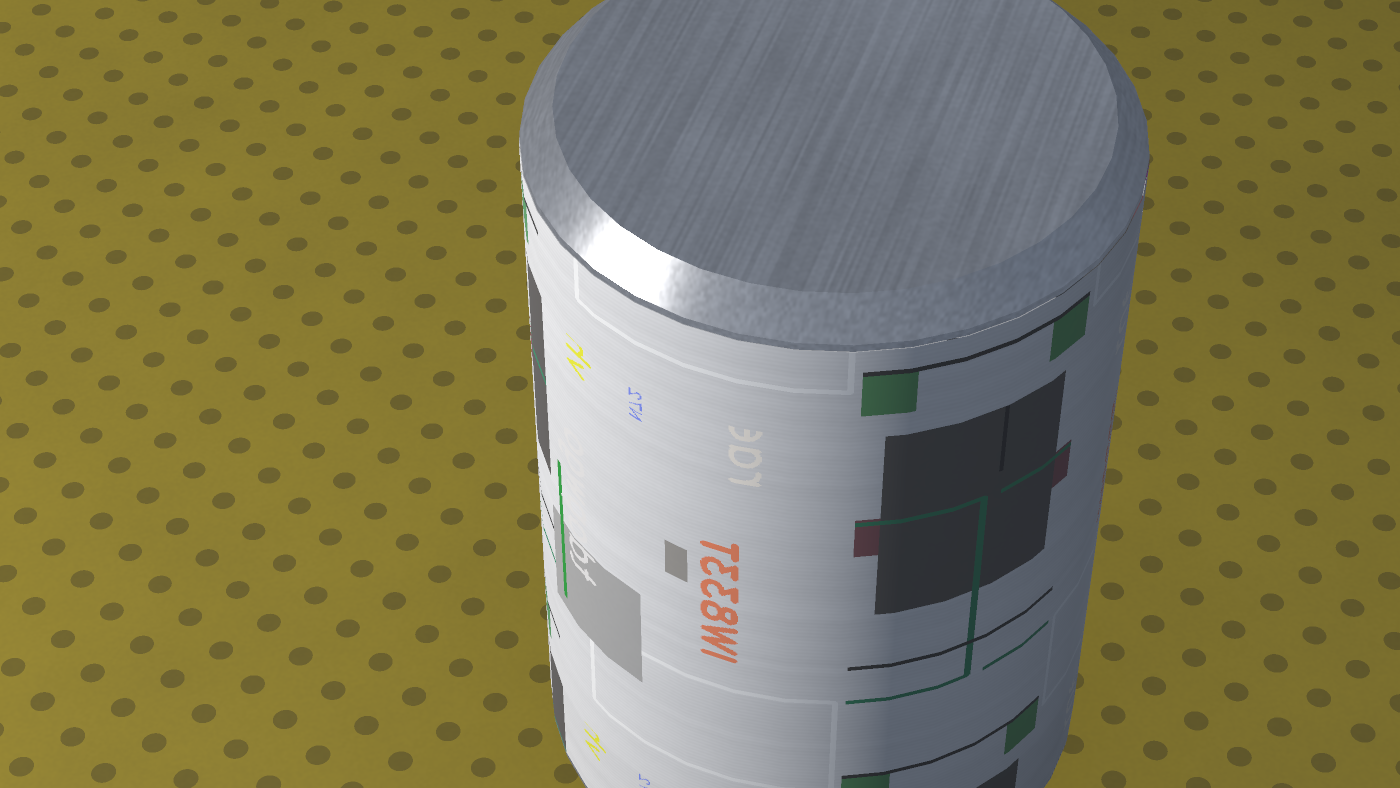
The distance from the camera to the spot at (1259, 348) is 46.9 centimeters.
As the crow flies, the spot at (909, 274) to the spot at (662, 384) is 3.1 centimeters.
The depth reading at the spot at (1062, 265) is 32.4 centimeters.
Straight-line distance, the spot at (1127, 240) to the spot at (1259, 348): 14.1 centimeters.
